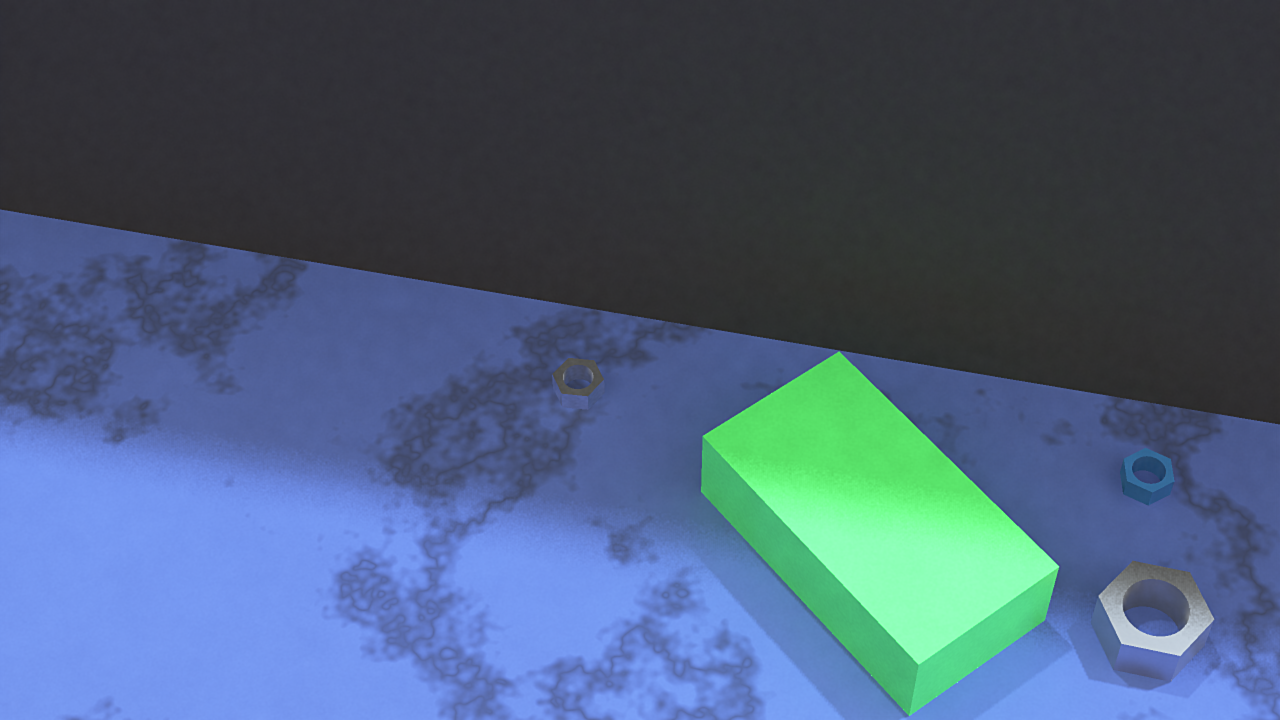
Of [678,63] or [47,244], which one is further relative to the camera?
[47,244]

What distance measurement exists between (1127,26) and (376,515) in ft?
0.584

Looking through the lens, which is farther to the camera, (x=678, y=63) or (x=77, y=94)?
(x=77, y=94)

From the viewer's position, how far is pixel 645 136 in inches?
17.35

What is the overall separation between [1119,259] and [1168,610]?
0.070 m

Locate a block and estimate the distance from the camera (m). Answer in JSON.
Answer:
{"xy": [876, 531], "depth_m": 0.428}

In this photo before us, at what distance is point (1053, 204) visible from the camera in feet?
1.413

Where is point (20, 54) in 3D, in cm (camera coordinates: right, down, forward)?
(-12.9, -6.3, 46.3)

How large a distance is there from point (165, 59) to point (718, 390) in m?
0.134

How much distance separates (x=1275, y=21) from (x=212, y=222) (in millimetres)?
233

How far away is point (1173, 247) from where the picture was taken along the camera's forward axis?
433 millimetres

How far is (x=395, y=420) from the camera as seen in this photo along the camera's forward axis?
1.541 feet

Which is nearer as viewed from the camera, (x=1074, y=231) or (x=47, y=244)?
(x=1074, y=231)

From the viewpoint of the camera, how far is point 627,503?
0.456 meters

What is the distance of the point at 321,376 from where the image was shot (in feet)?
1.565

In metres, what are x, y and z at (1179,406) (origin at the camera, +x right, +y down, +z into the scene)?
(0.114, 0.010, 0.470)

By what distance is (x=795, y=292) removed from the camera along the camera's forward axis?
18.43 inches

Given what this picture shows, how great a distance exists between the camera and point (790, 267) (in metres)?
0.462
